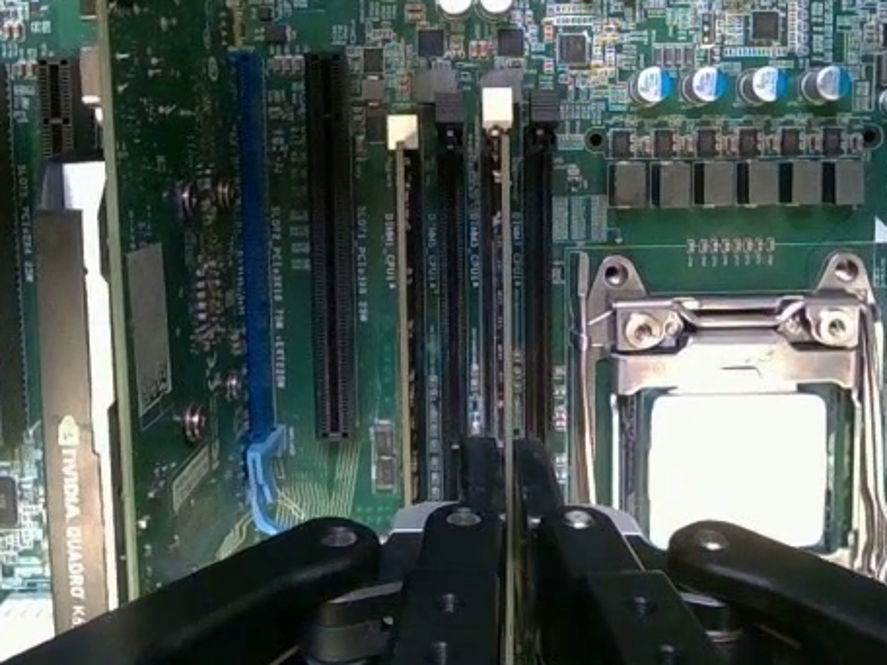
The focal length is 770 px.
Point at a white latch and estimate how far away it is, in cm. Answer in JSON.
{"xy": [496, 105], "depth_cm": 16.4}
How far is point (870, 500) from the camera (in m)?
0.186
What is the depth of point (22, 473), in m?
0.188
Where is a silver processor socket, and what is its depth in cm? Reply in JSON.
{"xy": [736, 415], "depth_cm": 18.1}
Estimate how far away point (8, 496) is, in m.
0.188
